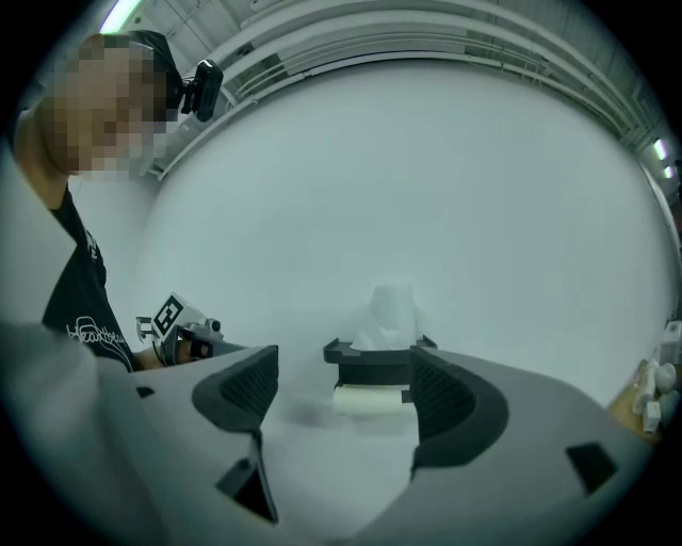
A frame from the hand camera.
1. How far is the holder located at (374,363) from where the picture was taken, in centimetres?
That's 20.3 centimetres.
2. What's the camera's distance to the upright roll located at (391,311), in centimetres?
Around 22.7 centimetres.
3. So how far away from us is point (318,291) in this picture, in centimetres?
It's roughly 34.9 centimetres from the lens.
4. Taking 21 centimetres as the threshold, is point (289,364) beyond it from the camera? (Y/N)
Y
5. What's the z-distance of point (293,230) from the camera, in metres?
The camera is 0.405 metres from point (293,230).
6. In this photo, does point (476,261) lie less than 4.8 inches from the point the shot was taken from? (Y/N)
N
